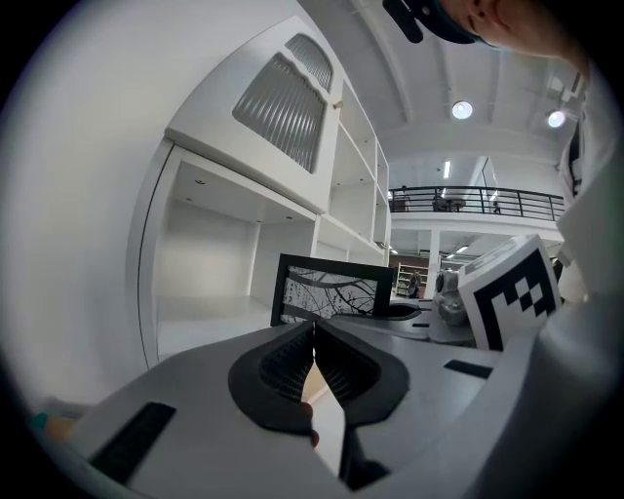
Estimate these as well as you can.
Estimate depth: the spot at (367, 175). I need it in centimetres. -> 61.7cm.
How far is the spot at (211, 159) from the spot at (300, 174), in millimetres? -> They're about 147mm apart.
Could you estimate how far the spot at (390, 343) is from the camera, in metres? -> 0.069m from the camera.
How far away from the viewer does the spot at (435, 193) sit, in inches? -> Approximately 140.0in.
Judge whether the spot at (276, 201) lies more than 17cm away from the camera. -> Yes.
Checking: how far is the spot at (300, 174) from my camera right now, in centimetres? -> The depth is 24.6cm.
